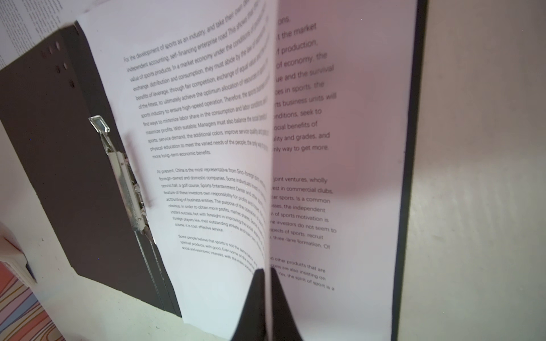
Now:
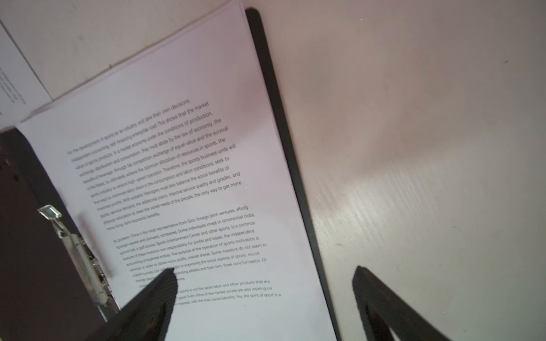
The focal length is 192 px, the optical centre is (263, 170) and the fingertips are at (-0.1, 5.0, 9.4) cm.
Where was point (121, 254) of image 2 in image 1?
[162, 186]
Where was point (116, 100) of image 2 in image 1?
out of view
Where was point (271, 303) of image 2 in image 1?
[319, 293]
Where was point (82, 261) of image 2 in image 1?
[125, 184]
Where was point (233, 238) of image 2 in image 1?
[295, 212]
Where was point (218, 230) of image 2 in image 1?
[279, 197]
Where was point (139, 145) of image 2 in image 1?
[203, 61]
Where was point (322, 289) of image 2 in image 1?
[393, 294]
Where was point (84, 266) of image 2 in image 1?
[127, 189]
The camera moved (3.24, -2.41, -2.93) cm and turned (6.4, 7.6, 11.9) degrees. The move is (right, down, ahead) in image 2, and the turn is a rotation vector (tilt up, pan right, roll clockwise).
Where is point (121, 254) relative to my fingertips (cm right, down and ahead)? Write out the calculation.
In image 1: (162, 186)
Lens distortion: small, but non-square pixels can throw off triangulation
Estimated depth ≈ 19.2 cm
Right of the camera ≈ -14.3 cm
Down from the camera ≈ 7.9 cm
From the fingertips = (right, down, depth) − fingertips = (-14.3, 7.9, 19.2) − (-0.1, 5.0, 9.4) = (-14.2, 2.9, 9.8) cm
Between the fingers? no
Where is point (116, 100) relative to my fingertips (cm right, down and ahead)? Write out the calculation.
In image 1: out of view, so can't triangulate
Estimated depth ≈ 15.0 cm
Right of the camera ≈ -11.5 cm
Down from the camera ≈ -5.1 cm
From the fingertips = (right, down, depth) − fingertips = (-11.5, -5.1, 15.0) − (-0.1, 5.0, 9.4) = (-11.4, -10.1, 5.6) cm
Between the fingers? no
